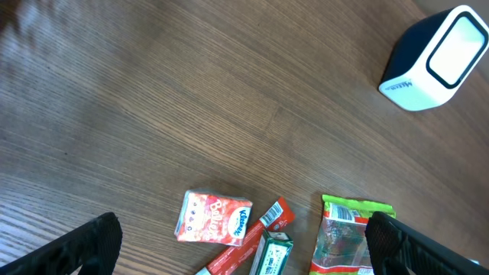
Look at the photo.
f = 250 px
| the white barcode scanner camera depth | 32 centimeters |
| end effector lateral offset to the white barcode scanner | 26 centimeters to the right |
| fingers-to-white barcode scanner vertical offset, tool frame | 4 centimeters up |
